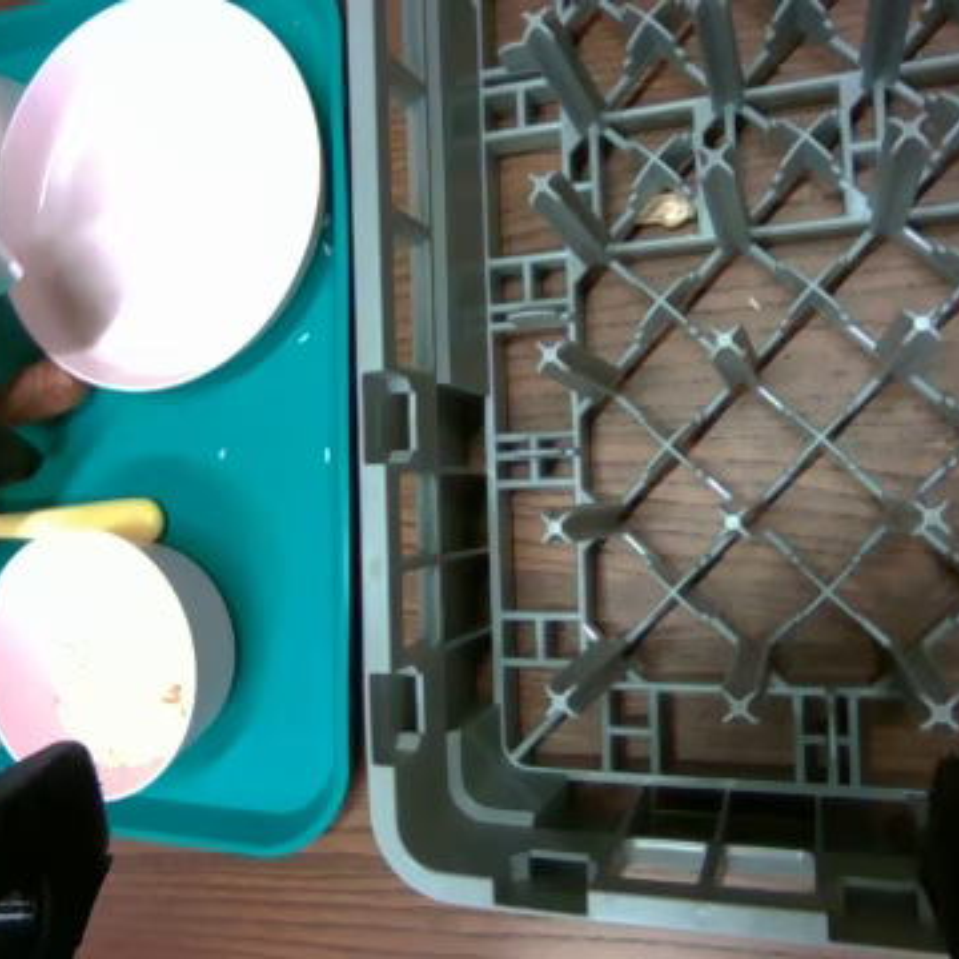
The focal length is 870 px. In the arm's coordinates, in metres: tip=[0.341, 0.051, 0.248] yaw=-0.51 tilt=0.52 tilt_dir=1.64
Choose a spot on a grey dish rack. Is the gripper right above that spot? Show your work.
Grey dish rack: at (622, 837)
Going straight down, the gripper lands at: (708, 571)
Offset right in the picture ≈ -0.021 m
Offset up in the picture ≈ -0.083 m
Picture right, in the arm's axes = (cos(yaw), sin(yaw)) = (cos(-0.51), sin(-0.51)) = (0.873, -0.488)
Picture up, in the arm's axes = (-sin(yaw), cos(yaw)) = (0.488, 0.873)
Move = offset right · picture right + offset up · picture up = -0.021 · (0.873, -0.488) + (-0.083) · (0.488, 0.873) = (-0.059, -0.062) m
Target = tip + move = (0.341, 0.051) + (-0.059, -0.062) = (0.282, -0.011) m
Distance to move = √((-0.059)² + (-0.062)²) = 0.086 m
Lined up (within 0.02 m)? 0.086 ≥ 0.02, so no
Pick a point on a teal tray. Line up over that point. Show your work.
Teal tray: at (227, 448)
Going straight down, the gripper lands at: (708, 571)
Offset right in the picture ≈ -0.222 m
Offset up in the picture ≈ 0.048 m
Picture right, in the arm's axes = (cos(yaw), sin(yaw)) = (cos(-0.51), sin(-0.51)) = (0.873, -0.488)
Picture up, in the arm's axes = (-sin(yaw), cos(yaw)) = (0.488, 0.873)
Move = offset right · picture right + offset up · picture up = -0.222 · (0.873, -0.488) + 0.048 · (0.488, 0.873) = (-0.170, 0.150) m
Target = tip + move = (0.341, 0.051) + (-0.170, 0.150) = (0.171, 0.201) m
Distance to move = √((-0.170)² + 0.150²) = 0.227 m
Already lined up (within 0.02 m)? 0.227 ≥ 0.02, so no
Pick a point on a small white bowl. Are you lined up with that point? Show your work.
Small white bowl: at (102, 600)
Going straight down, the gripper lands at: (708, 571)
Offset right in the picture ≈ -0.275 m
Offset up in the picture ≈ -0.024 m
Picture right, in the arm's axes = (cos(yaw), sin(yaw)) = (cos(-0.51), sin(-0.51)) = (0.873, -0.488)
Picture up, in the arm's axes = (-sin(yaw), cos(yaw)) = (0.488, 0.873)
Move = offset right · picture right + offset up · picture up = -0.275 · (0.873, -0.488) + (-0.024) · (0.488, 0.873) = (-0.252, 0.113) m
Target = tip + move = (0.341, 0.051) + (-0.252, 0.113) = (0.089, 0.164) m
Distance to move = √((-0.252)² + 0.113²) = 0.276 m
Lined up (within 0.02 m)? 0.276 ≥ 0.02, so no
